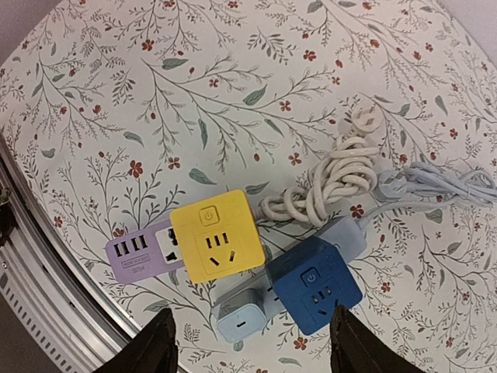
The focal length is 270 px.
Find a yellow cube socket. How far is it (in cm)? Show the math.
Location: (216, 233)
Edge pixels: (205, 200), (229, 275)
Apparent size = √((229 − 205)² + (275 − 200)²) = 79 px
Physical size ≈ 5.8 cm
Distance = focal length × physical size / apparent size = 270 × 5.8 / 79 = 19.8 cm
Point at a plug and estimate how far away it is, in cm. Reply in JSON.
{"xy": [311, 279], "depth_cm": 18.9}
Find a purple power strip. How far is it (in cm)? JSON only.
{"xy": [147, 252], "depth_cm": 24.4}
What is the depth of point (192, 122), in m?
0.287
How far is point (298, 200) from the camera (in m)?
0.283
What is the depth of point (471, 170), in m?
0.296
